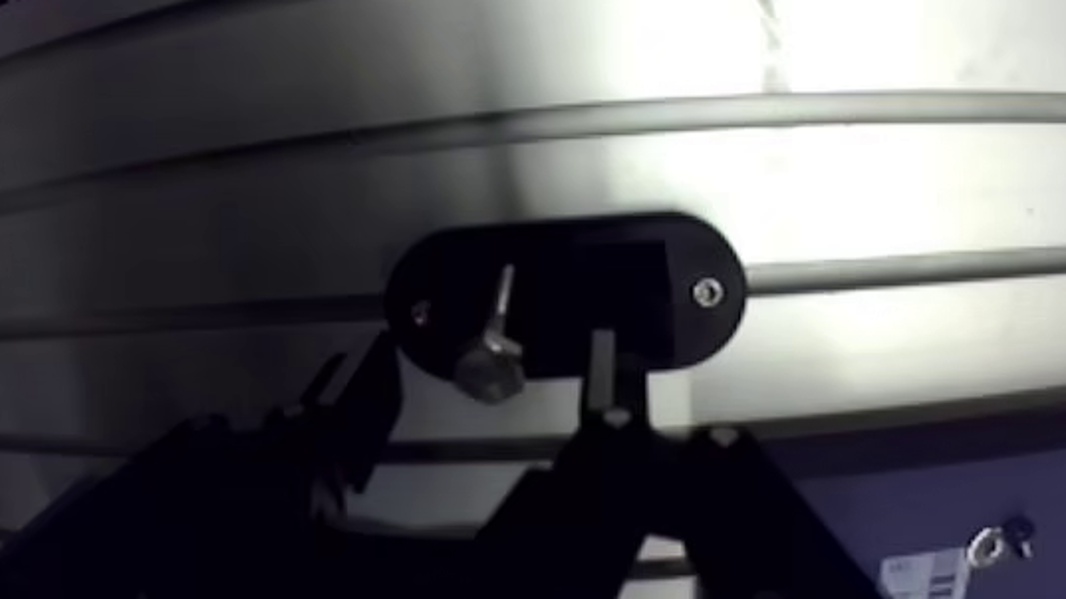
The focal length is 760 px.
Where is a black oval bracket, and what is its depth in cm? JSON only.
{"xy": [636, 274], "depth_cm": 19.8}
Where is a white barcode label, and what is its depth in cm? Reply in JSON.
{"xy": [922, 578], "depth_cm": 24.3}
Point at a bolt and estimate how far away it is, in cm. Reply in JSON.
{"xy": [709, 294], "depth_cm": 21.3}
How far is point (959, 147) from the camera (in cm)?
21.2
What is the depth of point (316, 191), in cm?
21.6
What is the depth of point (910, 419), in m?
0.234
